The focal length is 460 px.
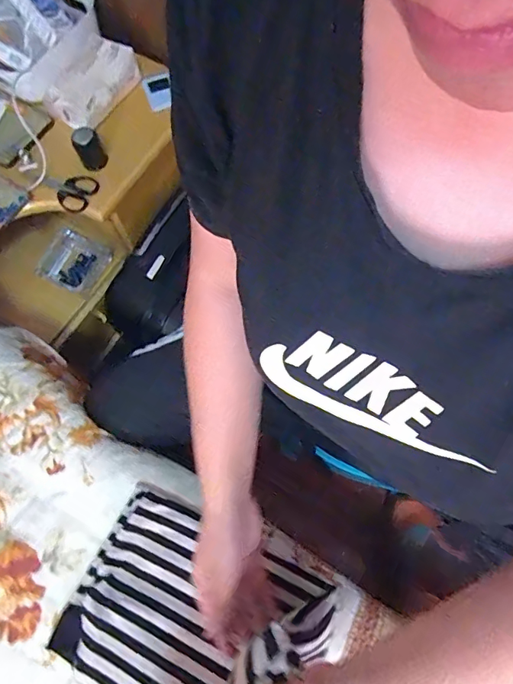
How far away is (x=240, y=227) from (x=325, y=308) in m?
0.077

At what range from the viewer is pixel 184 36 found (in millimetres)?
243

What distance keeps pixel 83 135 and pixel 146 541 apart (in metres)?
0.578

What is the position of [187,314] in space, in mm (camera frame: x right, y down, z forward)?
(-65, -26, 438)

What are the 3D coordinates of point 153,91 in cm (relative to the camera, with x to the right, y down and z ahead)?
(-17.5, -42.6, 79.2)

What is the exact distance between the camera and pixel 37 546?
51.3 centimetres

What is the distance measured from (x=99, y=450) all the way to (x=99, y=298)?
0.376 meters

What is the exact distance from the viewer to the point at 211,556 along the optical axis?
41.6 centimetres

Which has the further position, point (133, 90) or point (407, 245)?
point (133, 90)

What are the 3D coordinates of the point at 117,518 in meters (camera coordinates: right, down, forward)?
(-0.154, 0.197, 0.518)

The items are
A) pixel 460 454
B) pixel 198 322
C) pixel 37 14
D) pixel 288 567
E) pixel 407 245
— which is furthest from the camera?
pixel 37 14

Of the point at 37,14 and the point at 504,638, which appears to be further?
the point at 37,14

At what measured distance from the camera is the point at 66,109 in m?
0.739

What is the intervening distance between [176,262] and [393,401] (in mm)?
541

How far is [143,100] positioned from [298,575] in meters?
0.756

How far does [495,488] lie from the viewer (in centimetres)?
25.0

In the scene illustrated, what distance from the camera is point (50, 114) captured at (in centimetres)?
76.0

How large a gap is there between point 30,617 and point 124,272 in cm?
49.1

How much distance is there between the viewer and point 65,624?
479 millimetres

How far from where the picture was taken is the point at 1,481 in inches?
20.88

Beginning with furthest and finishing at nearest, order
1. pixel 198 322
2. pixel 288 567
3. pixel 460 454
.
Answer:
1. pixel 288 567
2. pixel 198 322
3. pixel 460 454

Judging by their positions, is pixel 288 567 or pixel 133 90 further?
pixel 133 90

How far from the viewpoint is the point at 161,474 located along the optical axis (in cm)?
54.6
